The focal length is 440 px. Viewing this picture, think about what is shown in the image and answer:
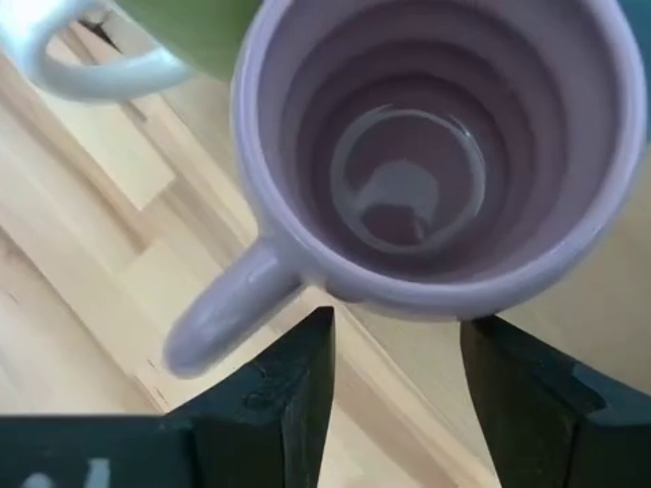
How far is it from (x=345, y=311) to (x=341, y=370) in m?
0.045

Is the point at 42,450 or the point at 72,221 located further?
the point at 72,221

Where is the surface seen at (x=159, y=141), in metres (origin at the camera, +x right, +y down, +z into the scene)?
(-0.130, -0.081, 0.359)

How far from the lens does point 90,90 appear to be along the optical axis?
150 mm

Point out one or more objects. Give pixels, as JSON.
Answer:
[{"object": "ribbed lilac mug", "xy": [436, 149]}]

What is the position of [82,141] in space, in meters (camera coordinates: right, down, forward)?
(-0.194, -0.082, 0.368)

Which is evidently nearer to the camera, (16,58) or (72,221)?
(16,58)

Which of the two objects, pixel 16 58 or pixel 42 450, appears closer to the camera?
pixel 42 450

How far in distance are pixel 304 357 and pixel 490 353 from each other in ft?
0.122

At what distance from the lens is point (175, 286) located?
354mm

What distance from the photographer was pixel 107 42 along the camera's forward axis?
1.201 ft

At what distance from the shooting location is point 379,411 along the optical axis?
328 millimetres

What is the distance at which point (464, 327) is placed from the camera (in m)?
0.100

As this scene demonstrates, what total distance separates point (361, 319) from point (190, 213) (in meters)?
0.156

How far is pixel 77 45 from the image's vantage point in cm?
36.9

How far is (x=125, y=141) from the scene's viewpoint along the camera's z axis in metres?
0.362

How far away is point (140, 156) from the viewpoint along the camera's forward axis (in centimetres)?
36.0

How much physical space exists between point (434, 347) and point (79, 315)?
0.921 ft
